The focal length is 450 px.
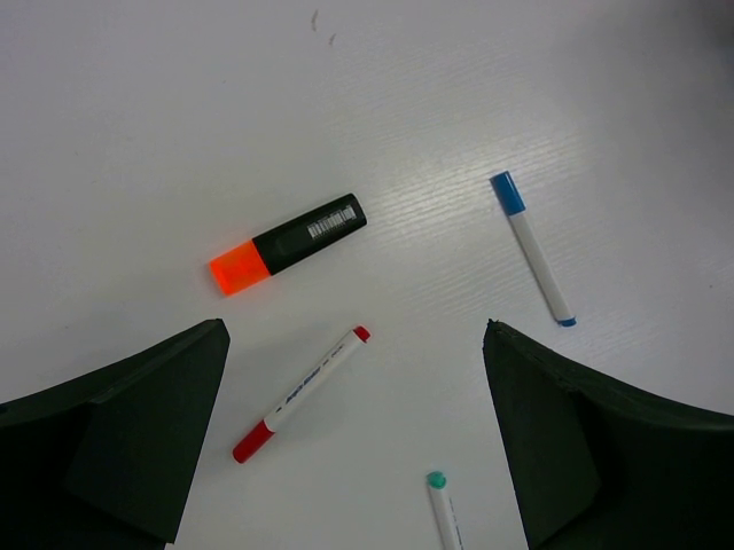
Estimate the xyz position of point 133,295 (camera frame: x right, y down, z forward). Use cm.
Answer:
(-15.5, 1.3, 29.1)

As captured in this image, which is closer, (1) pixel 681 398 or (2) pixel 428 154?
(2) pixel 428 154

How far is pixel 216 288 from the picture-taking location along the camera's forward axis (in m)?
0.297

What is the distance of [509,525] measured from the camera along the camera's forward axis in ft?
1.094

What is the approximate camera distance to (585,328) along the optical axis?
0.334 m

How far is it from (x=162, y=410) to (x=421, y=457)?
0.253m

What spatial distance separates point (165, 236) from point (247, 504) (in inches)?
7.48

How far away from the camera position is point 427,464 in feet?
1.057

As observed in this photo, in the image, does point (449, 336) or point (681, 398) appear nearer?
point (449, 336)

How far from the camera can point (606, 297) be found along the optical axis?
335 mm

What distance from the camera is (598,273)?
0.333 meters

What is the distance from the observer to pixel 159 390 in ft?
0.340

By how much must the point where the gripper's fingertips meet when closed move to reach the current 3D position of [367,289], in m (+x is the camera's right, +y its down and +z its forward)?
(0.004, -0.009, 0.162)

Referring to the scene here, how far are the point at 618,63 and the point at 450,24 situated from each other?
0.426ft

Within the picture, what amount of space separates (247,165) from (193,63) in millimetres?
74

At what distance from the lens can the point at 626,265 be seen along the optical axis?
13.23 inches

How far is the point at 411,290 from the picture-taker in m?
0.315

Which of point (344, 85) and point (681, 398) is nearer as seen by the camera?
point (344, 85)

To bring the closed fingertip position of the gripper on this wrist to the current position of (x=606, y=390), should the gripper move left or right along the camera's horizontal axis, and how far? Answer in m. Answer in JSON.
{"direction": "right", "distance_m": 0.052}

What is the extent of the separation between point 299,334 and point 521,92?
0.232 meters

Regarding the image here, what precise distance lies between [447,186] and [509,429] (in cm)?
22.0

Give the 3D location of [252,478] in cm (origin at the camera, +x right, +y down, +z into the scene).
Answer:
(-8.1, 13.9, 30.6)

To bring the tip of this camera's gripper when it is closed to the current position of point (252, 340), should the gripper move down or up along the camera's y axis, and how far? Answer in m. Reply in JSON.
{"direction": "down", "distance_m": 0.025}

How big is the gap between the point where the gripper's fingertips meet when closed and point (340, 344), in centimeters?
16.0

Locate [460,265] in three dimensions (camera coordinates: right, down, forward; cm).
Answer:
(6.3, -0.7, 31.9)

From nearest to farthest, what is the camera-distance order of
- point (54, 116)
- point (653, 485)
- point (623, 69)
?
point (653, 485), point (54, 116), point (623, 69)

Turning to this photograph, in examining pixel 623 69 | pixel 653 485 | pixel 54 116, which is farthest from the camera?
pixel 623 69
